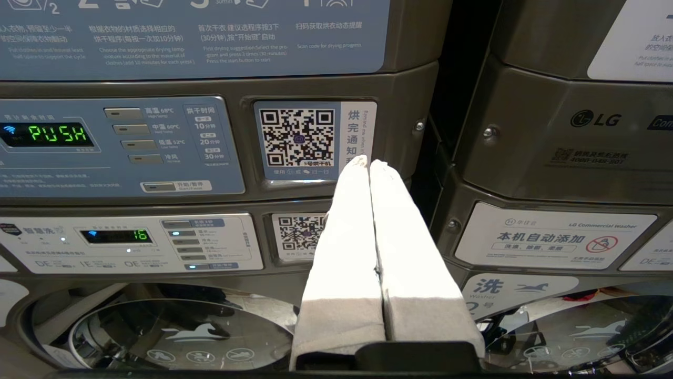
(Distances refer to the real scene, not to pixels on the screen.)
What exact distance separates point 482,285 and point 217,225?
0.36m

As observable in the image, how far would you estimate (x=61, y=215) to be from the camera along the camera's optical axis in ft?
1.15

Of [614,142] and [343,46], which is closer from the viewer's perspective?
[343,46]

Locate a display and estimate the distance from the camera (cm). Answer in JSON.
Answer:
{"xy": [58, 135], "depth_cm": 28.0}

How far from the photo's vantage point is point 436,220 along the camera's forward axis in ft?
1.47

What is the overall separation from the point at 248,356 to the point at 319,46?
2.090 feet

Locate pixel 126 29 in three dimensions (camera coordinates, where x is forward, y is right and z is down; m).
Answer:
(0.225, -0.137, -0.106)

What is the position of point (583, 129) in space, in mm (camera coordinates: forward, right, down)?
(291, 210, -53)

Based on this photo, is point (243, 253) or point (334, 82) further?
point (243, 253)

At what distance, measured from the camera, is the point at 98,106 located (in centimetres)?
26.3

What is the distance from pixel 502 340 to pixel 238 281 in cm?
49.0

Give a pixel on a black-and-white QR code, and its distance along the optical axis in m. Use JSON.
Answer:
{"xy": [297, 137], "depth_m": 0.298}

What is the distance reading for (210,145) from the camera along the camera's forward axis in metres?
0.29

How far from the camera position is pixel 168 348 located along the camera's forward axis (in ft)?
2.11

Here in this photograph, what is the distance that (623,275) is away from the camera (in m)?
0.45

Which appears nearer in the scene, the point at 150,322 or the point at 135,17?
the point at 135,17

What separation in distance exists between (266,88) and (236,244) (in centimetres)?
19.9

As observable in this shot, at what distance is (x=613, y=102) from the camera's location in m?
0.27

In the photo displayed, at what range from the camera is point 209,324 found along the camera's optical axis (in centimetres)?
58.5
